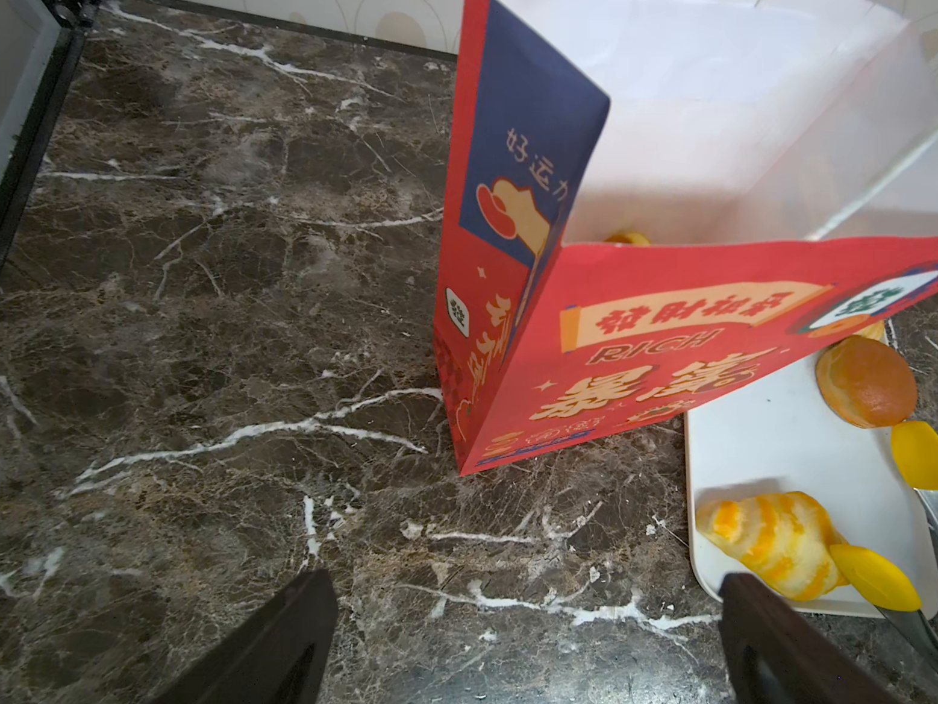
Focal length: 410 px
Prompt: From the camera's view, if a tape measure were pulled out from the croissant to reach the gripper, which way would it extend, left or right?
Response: Left.

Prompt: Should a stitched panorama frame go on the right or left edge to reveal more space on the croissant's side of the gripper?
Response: Right.

